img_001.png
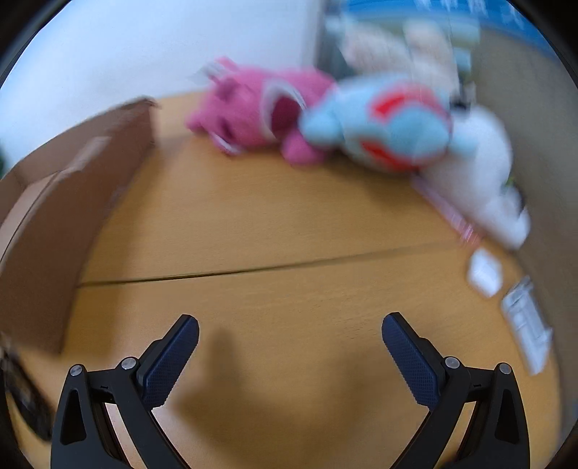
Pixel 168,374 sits 0.071 metres from the camera.
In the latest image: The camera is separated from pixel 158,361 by 0.067 metres.
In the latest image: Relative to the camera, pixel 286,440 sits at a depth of 0.095 metres.
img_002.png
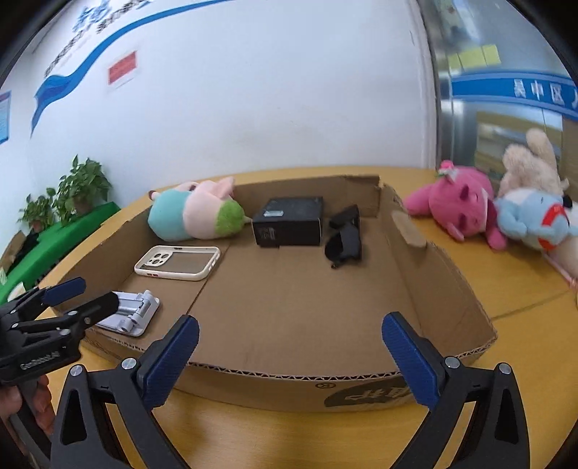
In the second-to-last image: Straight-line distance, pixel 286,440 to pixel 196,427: 0.056 metres.
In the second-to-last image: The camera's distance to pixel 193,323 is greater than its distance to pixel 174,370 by 0.025 metres.
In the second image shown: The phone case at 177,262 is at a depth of 0.328 metres.
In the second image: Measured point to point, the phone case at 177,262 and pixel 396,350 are 0.335 metres apart.
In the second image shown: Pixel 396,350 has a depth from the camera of 0.085 metres.
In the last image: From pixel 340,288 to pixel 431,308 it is 0.108 metres.
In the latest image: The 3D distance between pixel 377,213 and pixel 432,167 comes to 0.671 metres.
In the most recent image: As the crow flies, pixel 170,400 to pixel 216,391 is 0.061 metres.
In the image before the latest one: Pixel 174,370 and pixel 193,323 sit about 0.029 metres from each other.
